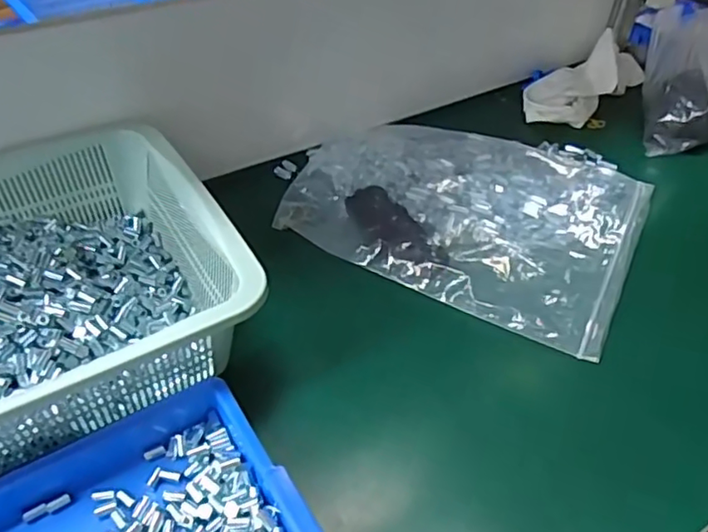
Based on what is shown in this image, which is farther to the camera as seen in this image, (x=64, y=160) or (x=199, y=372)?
(x=64, y=160)

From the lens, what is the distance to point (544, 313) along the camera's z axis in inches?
24.07

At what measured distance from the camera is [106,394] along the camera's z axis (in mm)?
468

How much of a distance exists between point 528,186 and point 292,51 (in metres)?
0.35

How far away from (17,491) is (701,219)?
34.42 inches

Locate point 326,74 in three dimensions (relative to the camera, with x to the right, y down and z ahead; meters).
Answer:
(-0.037, -0.263, 0.825)

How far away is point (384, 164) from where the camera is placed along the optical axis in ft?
2.57

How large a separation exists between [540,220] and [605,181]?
0.11 m

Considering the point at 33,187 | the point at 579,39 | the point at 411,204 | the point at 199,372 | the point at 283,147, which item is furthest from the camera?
the point at 579,39

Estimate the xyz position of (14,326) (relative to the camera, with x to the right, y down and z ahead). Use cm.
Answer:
(-27.8, 4.9, 49.1)

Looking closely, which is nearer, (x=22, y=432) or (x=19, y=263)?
(x=22, y=432)

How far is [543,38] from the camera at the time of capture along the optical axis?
3.197ft

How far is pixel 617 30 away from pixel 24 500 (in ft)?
3.46

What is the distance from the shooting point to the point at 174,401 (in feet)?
1.66

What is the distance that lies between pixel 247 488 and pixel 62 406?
0.15 m

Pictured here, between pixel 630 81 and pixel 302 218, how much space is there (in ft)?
2.04

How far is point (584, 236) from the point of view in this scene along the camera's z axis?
2.236 ft

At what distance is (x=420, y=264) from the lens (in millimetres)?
649

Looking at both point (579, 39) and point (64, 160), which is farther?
point (579, 39)

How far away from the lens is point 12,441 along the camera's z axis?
453 millimetres

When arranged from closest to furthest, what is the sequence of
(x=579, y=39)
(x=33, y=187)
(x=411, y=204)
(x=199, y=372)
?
(x=199, y=372), (x=33, y=187), (x=411, y=204), (x=579, y=39)

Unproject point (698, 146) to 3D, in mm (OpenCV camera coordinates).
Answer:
(487, -169, 849)

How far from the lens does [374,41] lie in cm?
84.4
